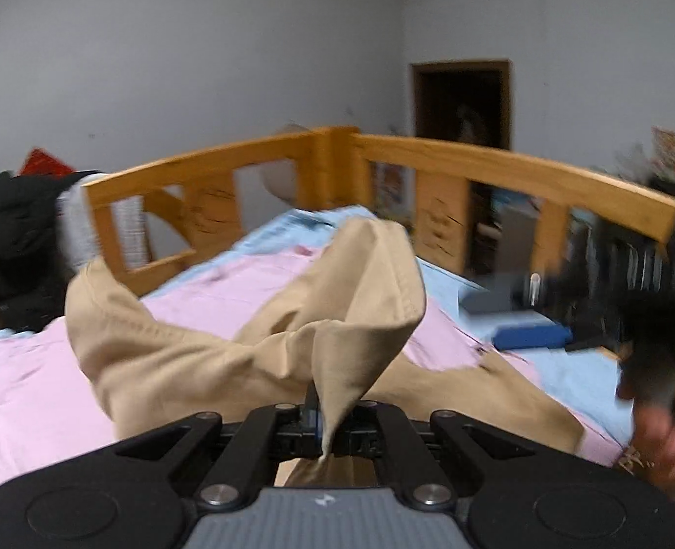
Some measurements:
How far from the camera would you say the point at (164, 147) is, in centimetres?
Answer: approximately 198 centimetres
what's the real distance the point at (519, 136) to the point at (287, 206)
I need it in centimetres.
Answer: approximately 174 centimetres
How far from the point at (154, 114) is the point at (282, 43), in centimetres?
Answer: approximately 100 centimetres
